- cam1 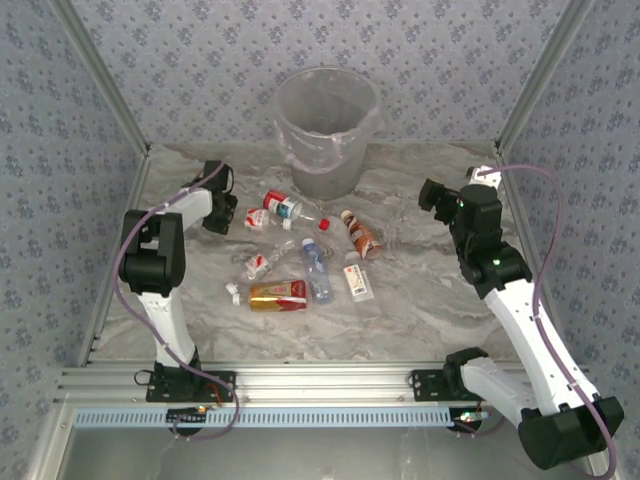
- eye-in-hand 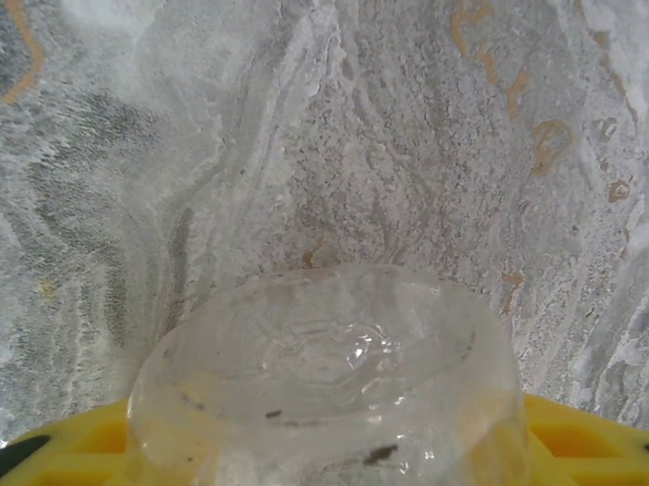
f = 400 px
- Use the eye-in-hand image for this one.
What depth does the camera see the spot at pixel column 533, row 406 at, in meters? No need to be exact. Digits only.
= 0.07
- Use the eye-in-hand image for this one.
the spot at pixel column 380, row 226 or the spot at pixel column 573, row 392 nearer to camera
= spot at pixel column 380, row 226
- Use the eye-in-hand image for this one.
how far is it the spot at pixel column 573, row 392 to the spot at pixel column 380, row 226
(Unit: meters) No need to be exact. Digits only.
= 0.10
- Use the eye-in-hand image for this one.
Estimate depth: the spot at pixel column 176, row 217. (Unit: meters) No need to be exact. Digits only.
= 0.08
